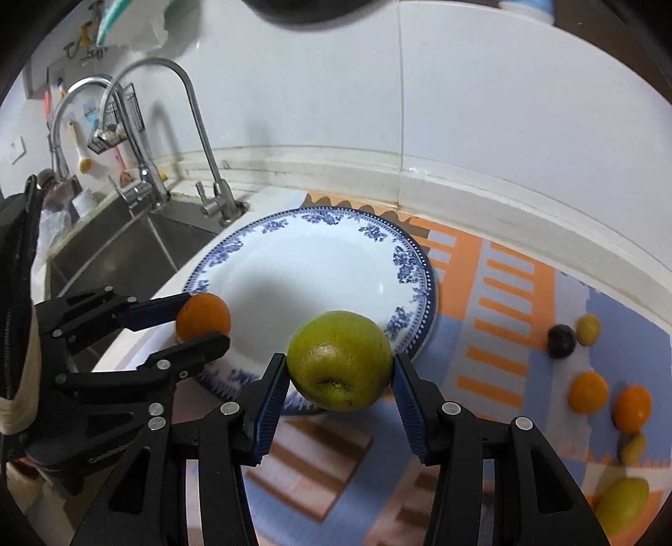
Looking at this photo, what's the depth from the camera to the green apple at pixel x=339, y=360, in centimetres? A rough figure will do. approx. 10 cm
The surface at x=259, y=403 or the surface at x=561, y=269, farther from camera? the surface at x=561, y=269
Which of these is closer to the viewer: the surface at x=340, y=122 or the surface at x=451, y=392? the surface at x=451, y=392
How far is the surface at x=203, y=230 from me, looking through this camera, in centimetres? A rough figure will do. approx. 34 cm
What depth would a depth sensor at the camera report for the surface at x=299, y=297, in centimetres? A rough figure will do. approx. 21 cm
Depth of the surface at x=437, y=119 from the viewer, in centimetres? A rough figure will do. approx. 21 cm
